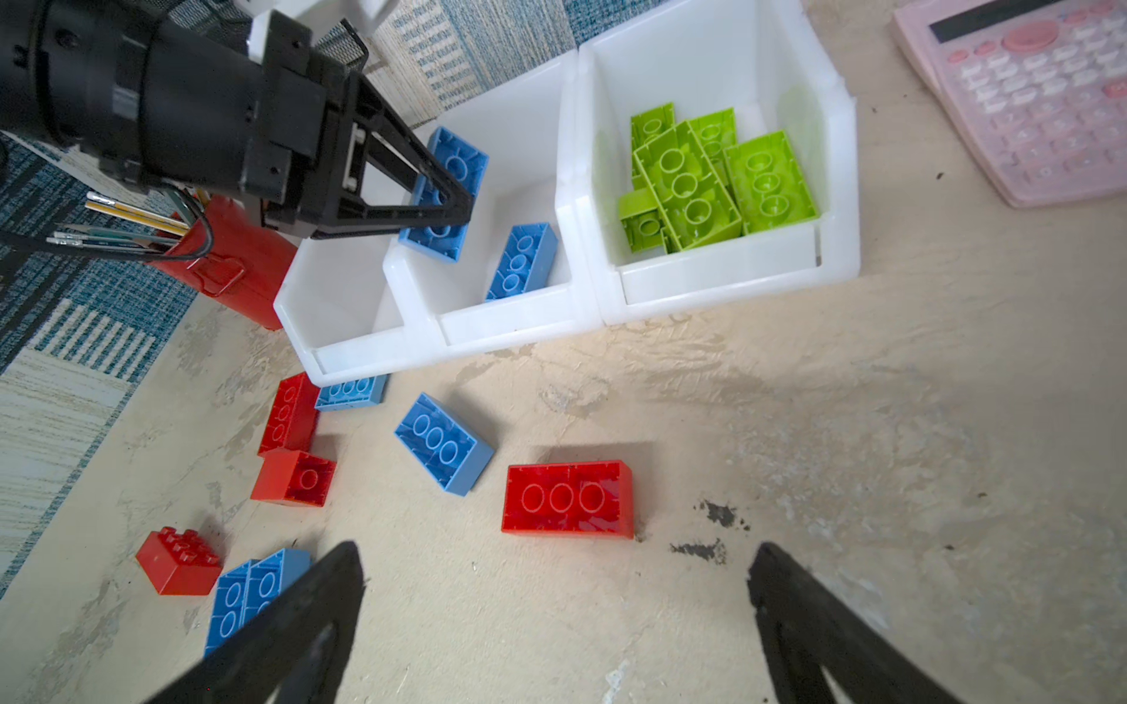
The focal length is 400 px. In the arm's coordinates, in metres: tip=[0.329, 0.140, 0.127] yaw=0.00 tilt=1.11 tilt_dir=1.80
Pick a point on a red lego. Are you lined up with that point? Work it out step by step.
Red lego: at (567, 499)
Where the gripper would land if lowered vertically: (658, 599)
Offset right in the picture: about -0.034 m
Offset up in the picture: about 0.040 m
Picture right, in the arm's axes = (cos(yaw), sin(yaw)) = (cos(0.00), sin(0.00)) = (1.000, 0.000)
Picture up, in the arm's axes = (-sin(yaw), cos(yaw)) = (0.000, 1.000)
Move = offset right * picture right + offset up * picture up = -0.034 * (1.000, 0.000) + 0.040 * (0.000, 1.000) = (-0.034, 0.040) m
Goal = tip + move = (0.329, 0.140) + (-0.034, 0.040) = (0.295, 0.180) m
Distance to move = sqrt((-0.034)^2 + 0.040^2) = 0.052 m
Lined up (within 0.02 m)? 0.052 >= 0.02, so no
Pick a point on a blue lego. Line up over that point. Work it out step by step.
Blue lego: at (456, 162)
Where the gripper would land if lowered vertically: (658, 599)
Offset right in the picture: about -0.061 m
Offset up in the picture: about 0.202 m
Picture right, in the arm's axes = (cos(yaw), sin(yaw)) = (cos(0.00), sin(0.00)) = (1.000, 0.000)
Picture up, in the arm's axes = (-sin(yaw), cos(yaw)) = (0.000, 1.000)
Move = offset right * picture right + offset up * picture up = -0.061 * (1.000, 0.000) + 0.202 * (0.000, 1.000) = (-0.061, 0.202) m
Goal = tip + move = (0.329, 0.140) + (-0.061, 0.202) = (0.268, 0.342) m
Distance to move = sqrt((-0.061)^2 + 0.202^2) = 0.211 m
Lined up to begin with (within 0.02 m)? 0.211 >= 0.02, so no
